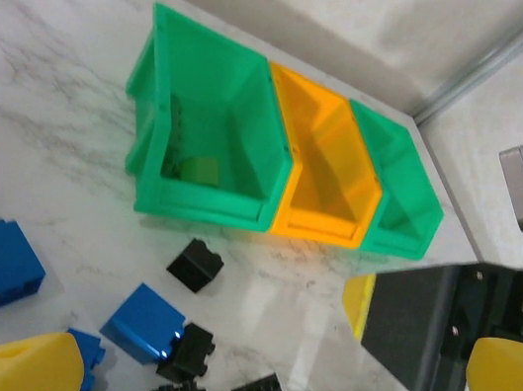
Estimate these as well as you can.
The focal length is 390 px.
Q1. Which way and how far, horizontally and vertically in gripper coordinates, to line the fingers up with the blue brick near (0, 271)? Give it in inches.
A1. left: 5.9, then down: 1.9

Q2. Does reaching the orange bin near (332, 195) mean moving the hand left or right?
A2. right

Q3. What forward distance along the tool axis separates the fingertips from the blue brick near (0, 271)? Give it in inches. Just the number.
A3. 4.0

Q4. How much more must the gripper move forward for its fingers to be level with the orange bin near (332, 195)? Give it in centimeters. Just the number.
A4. 34.8

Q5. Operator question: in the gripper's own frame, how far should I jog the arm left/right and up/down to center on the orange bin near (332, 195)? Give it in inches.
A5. right: 2.5, then down: 4.3

